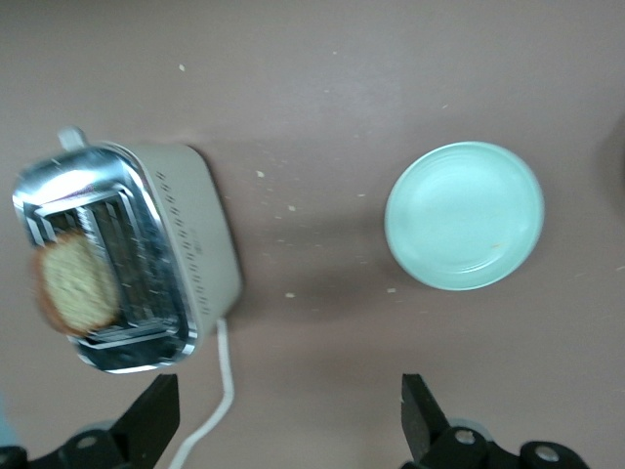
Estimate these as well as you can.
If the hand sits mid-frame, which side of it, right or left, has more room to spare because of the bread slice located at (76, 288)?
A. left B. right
B.
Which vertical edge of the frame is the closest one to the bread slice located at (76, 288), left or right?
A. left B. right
A.
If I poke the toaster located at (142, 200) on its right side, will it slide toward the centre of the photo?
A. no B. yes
A.
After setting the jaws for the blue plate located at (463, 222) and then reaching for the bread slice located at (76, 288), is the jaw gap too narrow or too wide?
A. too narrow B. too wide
B.
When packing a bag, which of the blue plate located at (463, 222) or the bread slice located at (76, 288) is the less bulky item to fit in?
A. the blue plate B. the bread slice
B.
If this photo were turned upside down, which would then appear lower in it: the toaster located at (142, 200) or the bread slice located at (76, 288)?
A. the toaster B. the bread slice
A.
